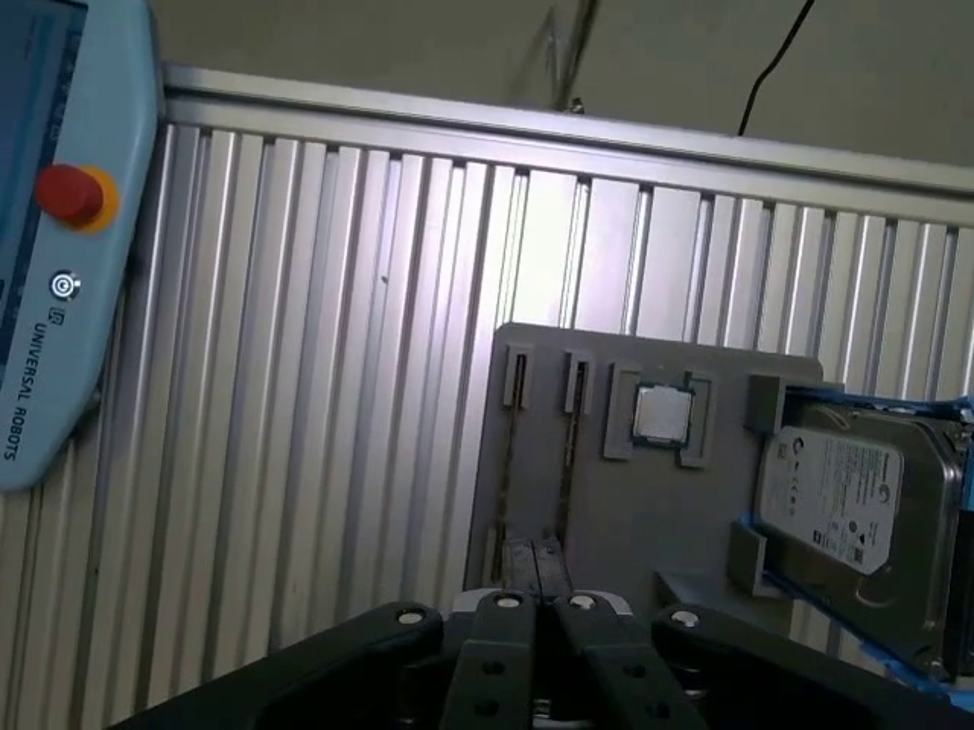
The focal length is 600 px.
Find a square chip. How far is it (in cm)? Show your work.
Location: (658, 411)
Edge pixels: (657, 445), (666, 386)
Span in the image = √((666 − 657)² + (445 − 386)²) = 60 px
Real span ≈ 3.6 cm
Depth = focal length × real span / span in the image = 600 × 3.6 / 60 = 36.0 cm
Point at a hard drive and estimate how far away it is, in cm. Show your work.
Location: (853, 508)
Edge pixels: (864, 397), (864, 639)
Span in the image = 639 − 397 = 242 px
Real span ≈ 10.9 cm
Depth = focal length × real span / span in the image = 600 × 10.9 / 242 = 27.0 cm
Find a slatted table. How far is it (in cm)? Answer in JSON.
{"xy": [305, 457], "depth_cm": 37.6}
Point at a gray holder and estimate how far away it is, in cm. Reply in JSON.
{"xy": [609, 517], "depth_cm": 37.3}
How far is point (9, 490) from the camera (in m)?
0.345
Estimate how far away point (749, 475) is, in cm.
37.3
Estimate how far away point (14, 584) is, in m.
0.375
